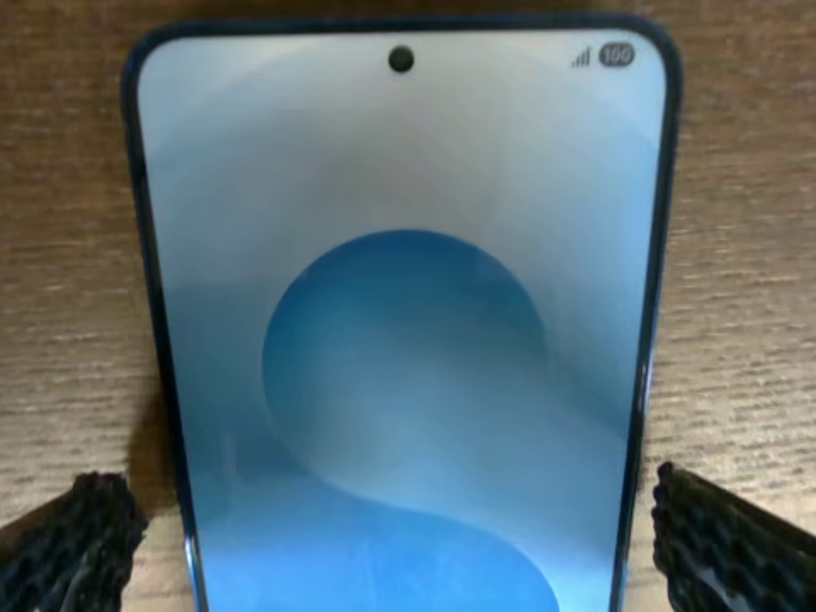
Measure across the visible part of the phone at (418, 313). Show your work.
True span ≈ 7.7 cm
Edges: (153, 313), (655, 313)
Apparent span = 655 - 153 = 502 px
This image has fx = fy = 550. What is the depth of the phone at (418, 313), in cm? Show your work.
Distance = focal length * true span / apparent span = 550 * 7.7 / 502 = 8.4 cm
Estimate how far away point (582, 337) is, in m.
0.09
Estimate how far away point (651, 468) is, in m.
0.10
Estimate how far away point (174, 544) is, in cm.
10.2
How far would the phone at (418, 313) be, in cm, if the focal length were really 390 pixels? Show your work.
Distance = focal length * true span / apparent span = 390 * 7.7 / 502 = 6.0 cm
